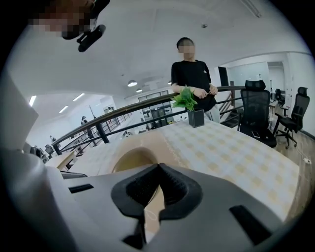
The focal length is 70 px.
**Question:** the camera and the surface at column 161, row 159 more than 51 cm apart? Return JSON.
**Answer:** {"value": false}

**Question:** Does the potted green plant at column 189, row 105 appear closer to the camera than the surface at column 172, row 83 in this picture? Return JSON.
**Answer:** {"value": true}

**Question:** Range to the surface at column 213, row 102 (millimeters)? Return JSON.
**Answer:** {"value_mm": 608}

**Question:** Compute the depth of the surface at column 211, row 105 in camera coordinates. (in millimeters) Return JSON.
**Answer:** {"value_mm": 611}

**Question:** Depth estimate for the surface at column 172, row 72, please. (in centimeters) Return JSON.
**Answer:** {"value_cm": 69.6}

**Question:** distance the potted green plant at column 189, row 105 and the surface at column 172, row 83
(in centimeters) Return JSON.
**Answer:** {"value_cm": 47.7}

